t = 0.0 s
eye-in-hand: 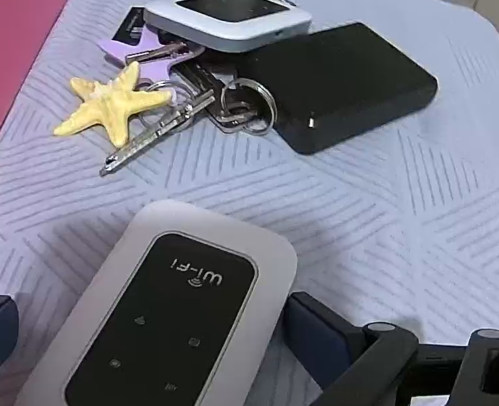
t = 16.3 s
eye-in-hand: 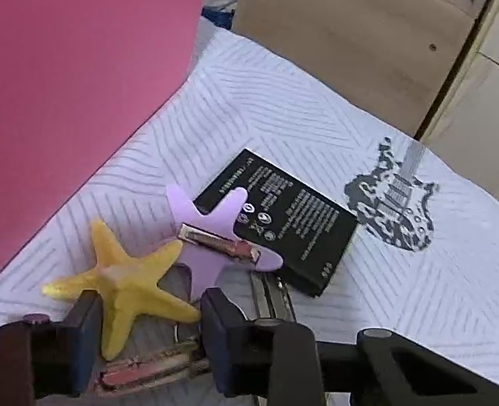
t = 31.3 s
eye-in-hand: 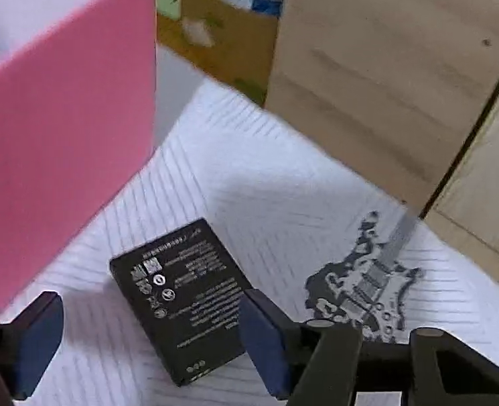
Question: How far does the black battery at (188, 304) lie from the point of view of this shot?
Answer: 204 millimeters

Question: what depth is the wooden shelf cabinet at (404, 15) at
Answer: 853 millimeters

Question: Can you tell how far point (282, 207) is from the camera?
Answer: 251 millimeters

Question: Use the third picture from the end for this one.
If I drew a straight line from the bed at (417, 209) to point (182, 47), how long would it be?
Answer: 133 millimeters

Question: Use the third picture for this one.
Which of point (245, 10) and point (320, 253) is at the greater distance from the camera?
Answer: Point (245, 10)

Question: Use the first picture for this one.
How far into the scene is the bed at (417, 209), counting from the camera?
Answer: 198 millimeters

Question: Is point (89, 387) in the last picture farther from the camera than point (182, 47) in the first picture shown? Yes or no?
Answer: No

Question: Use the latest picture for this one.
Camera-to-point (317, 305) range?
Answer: 222 millimeters

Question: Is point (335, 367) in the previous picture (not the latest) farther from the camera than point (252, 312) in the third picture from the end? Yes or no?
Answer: No

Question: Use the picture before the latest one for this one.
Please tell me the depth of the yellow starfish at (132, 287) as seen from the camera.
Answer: 138 millimeters

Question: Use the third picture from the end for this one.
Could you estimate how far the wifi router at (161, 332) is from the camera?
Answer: 120 millimeters

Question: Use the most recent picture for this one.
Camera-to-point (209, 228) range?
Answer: 229 millimeters

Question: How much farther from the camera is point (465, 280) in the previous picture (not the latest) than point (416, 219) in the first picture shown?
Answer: 31 millimeters

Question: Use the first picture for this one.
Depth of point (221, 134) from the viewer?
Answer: 219 millimeters

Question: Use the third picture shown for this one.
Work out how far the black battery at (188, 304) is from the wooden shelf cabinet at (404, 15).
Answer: 818 millimeters

